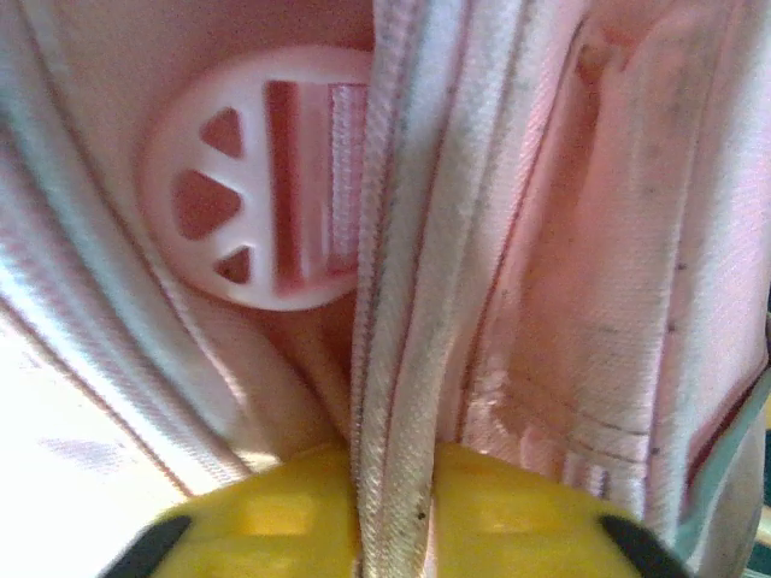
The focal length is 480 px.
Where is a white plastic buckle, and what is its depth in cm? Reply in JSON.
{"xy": [259, 174], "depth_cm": 7.4}
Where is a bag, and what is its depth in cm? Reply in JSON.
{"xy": [398, 361], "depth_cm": 8.0}
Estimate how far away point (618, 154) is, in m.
0.085
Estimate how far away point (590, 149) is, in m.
0.088
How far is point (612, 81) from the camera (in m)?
0.083
